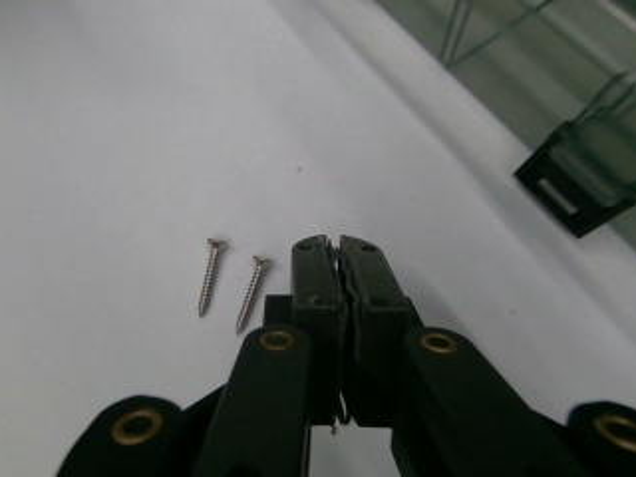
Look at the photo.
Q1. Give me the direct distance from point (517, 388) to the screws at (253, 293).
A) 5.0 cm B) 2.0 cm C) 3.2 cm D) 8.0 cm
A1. D

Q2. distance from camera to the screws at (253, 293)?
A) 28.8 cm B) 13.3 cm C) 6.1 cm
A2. B

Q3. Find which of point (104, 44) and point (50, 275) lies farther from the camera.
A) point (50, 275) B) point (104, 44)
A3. B

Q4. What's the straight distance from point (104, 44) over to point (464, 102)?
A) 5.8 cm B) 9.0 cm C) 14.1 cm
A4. C

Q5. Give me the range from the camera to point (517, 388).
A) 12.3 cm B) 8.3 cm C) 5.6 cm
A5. A

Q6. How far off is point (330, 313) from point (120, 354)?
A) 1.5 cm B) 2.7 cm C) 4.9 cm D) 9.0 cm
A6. D

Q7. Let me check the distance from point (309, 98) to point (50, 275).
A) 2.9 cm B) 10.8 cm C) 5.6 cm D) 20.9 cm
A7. B

